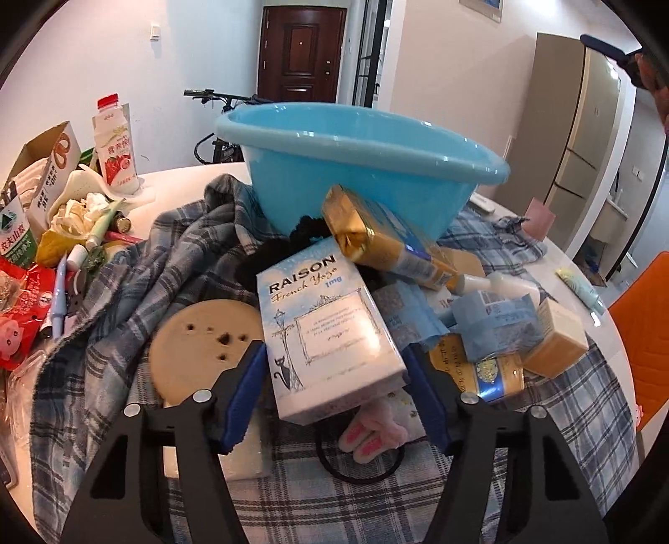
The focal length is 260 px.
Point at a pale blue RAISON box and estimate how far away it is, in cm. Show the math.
Location: (326, 331)
Edge pixels: (268, 358), (376, 307)
Size in the image = √((376 − 268)² + (358 − 307)²) = 119 px
Real size ≈ 5.3 cm
Distance = focal length × real size ÷ size in the image = 260 × 5.3 ÷ 119 = 11.6 cm
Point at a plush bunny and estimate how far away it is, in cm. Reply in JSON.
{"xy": [376, 431], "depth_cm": 11.4}
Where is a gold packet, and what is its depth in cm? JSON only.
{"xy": [376, 239], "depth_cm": 12.0}
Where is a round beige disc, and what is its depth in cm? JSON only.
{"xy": [197, 347], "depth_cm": 12.5}
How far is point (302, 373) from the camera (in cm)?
9.9
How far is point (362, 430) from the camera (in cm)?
11.8
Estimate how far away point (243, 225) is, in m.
0.217
